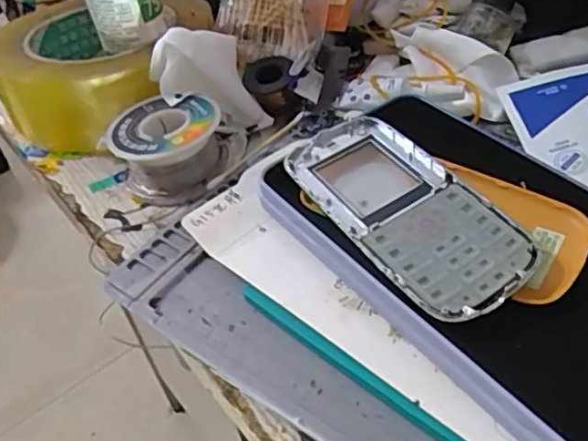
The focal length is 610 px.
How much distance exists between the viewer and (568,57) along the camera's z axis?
0.315 meters

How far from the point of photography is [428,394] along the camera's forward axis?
0.200m

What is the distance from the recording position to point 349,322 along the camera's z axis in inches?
8.90

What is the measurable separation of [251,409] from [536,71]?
230 millimetres

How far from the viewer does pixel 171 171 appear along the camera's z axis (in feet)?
1.024

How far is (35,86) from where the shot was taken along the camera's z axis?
1.132 feet

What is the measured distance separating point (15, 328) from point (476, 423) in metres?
1.269

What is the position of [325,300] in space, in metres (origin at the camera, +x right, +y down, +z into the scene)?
(0.013, 0.030, 0.235)

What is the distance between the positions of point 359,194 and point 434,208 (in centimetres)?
3.7

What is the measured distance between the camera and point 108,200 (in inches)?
12.71

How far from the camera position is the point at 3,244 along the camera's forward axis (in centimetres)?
152.0

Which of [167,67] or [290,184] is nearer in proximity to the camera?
[290,184]

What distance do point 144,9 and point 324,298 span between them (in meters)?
0.198

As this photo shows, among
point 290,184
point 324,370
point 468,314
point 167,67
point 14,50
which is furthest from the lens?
point 14,50

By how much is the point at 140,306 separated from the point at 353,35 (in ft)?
0.704

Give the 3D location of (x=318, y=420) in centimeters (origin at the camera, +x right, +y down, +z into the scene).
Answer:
(0.9, 6.5, 20.7)

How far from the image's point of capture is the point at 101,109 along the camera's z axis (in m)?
0.343

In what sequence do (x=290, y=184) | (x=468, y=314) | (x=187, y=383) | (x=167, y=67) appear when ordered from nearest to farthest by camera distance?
(x=468, y=314) → (x=290, y=184) → (x=167, y=67) → (x=187, y=383)

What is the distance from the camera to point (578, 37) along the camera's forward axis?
1.067 feet

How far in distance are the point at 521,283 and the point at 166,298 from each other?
141 millimetres

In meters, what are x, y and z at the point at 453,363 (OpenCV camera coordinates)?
(0.052, 0.046, 0.196)

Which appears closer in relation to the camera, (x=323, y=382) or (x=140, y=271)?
(x=323, y=382)

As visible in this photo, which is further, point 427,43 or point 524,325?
point 427,43
